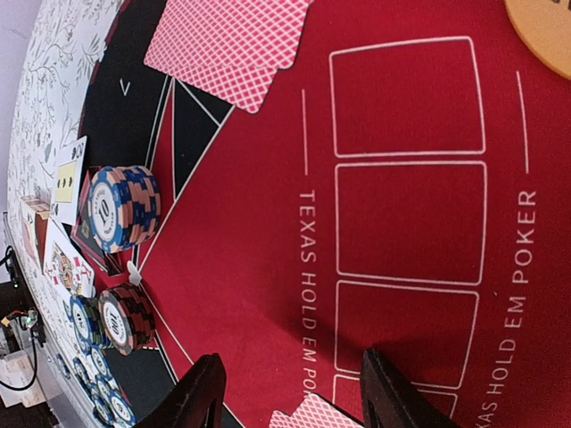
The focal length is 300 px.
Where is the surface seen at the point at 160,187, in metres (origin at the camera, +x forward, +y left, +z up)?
(0.137, 0.061, 0.012)

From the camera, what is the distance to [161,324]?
0.493 ft

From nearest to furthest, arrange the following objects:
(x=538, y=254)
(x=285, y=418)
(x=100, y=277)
(x=538, y=254) → (x=285, y=418) → (x=100, y=277)

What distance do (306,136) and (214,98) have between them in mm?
45

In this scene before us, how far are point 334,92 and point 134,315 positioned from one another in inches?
5.68

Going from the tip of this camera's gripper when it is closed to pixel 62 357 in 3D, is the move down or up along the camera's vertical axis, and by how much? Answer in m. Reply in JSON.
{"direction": "down", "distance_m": 0.146}

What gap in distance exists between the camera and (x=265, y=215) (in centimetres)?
10.8

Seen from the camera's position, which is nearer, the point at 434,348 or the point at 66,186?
the point at 434,348

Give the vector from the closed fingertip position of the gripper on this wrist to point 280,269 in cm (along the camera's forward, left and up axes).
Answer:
(1.3, 0.4, 3.2)

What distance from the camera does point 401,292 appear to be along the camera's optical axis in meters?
0.086

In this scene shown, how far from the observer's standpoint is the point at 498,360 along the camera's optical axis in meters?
0.070

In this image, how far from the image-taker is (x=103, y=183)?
12.3 cm

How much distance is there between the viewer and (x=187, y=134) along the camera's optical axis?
12.4 cm

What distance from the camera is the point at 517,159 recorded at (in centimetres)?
6.5

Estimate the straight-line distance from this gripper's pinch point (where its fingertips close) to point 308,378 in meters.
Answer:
0.018

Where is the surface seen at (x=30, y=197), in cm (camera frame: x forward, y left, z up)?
(26.5, 29.7, 1.7)

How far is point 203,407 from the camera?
0.242 feet

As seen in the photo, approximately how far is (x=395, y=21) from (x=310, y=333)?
10.9 centimetres

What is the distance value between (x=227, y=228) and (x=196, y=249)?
0.022 m

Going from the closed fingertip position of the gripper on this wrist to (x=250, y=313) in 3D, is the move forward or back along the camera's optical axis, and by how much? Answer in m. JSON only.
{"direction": "forward", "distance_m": 0.023}

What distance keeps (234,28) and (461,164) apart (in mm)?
99

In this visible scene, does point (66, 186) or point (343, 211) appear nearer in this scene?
point (343, 211)

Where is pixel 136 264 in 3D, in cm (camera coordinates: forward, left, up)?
(15.5, 8.4, -2.9)

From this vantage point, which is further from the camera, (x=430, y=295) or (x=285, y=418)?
(x=285, y=418)

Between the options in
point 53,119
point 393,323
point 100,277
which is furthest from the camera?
point 53,119

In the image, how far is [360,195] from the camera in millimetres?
90

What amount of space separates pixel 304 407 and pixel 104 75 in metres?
0.221
